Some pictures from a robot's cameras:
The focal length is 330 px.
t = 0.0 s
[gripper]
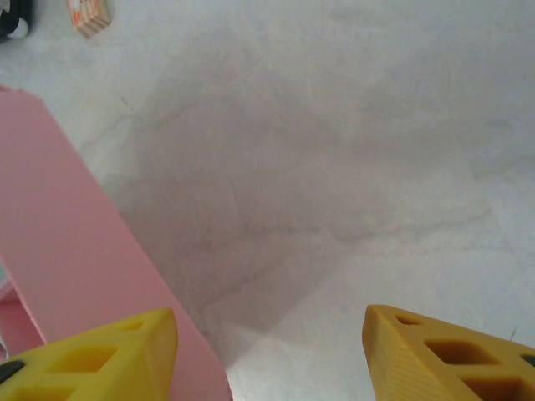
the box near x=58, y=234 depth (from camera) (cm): 11
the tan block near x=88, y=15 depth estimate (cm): 28
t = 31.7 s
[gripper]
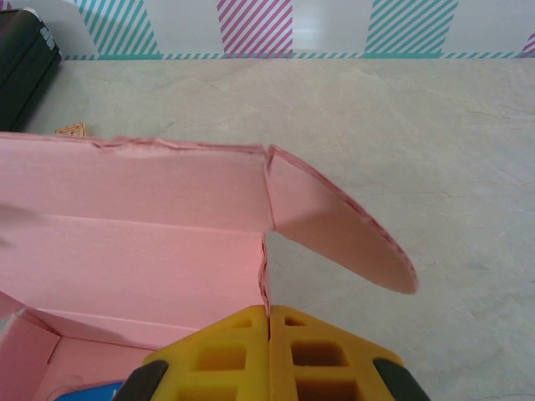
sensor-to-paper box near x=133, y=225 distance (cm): 10
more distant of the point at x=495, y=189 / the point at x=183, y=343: point at x=495, y=189
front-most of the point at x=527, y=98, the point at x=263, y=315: point at x=263, y=315
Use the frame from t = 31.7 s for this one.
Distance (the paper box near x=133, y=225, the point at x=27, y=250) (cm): 6
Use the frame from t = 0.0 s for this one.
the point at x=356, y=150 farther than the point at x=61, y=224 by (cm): 11
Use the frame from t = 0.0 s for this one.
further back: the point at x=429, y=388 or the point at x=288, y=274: point at x=288, y=274
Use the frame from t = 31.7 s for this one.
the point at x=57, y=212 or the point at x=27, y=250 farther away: point at x=27, y=250
